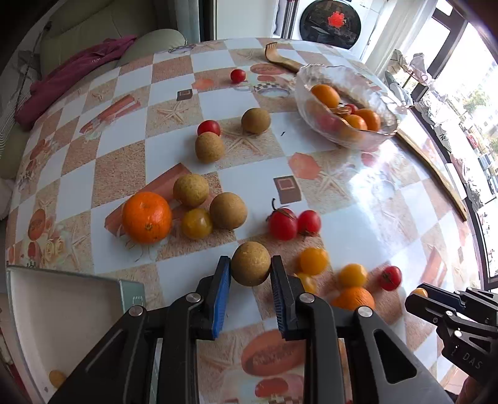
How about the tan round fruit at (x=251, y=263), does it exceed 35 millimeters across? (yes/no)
No.

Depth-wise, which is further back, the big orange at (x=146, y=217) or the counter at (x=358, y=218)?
My answer is the counter.

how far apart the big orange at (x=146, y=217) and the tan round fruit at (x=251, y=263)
Straight line: 73 millimeters.

